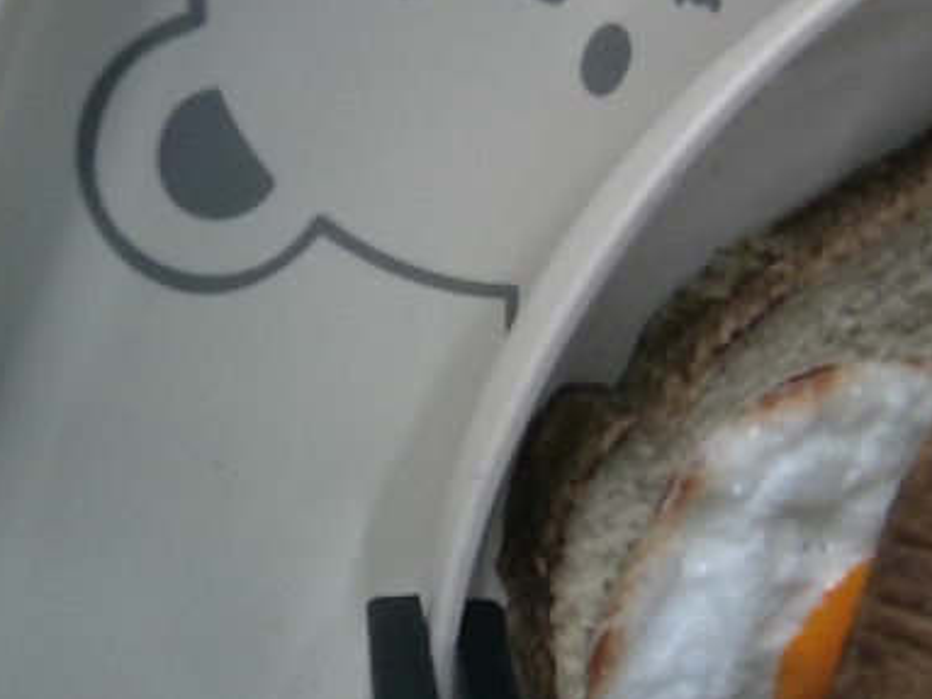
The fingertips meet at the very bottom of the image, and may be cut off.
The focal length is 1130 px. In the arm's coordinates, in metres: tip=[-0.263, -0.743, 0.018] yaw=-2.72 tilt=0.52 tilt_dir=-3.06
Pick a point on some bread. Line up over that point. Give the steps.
Bread: at (874, 271)
Going straight down, the gripper lands at: (356, 600)
Offset right in the image ≈ 0.078 m
Offset up in the image ≈ 0.048 m
Image right, in the arm's axes = (cos(yaw), sin(yaw)) = (cos(-2.72), sin(-2.72)) = (-0.912, -0.409)
Image up, in the arm's axes = (-sin(yaw), cos(yaw)) = (0.409, -0.912)
Move = offset right * image right + offset up * image up = 0.078 * (-0.912, -0.409) + 0.048 * (0.409, -0.912) = (-0.052, -0.076) m
Goal = tip + move = (-0.263, -0.743) + (-0.052, -0.076) = (-0.315, -0.819) m
Distance to move = sqrt((-0.052)^2 + (-0.076)^2) = 0.092 m
Lined up before moving (within 0.02 m)? 0.092 >= 0.02, so no
